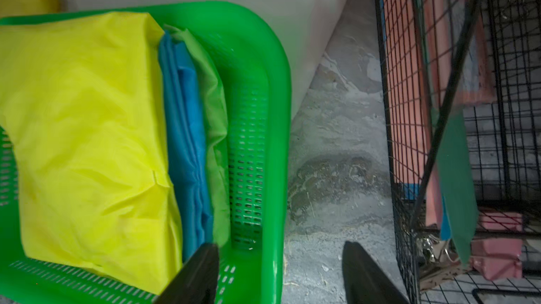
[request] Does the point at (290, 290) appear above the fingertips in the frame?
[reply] no
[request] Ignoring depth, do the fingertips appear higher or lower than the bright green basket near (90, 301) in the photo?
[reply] higher
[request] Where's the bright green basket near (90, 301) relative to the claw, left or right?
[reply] left
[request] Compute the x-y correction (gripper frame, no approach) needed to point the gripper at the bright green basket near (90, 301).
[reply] left: 184 millimeters, then down: 152 millimeters
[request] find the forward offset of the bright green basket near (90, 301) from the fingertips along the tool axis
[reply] 64 millimeters
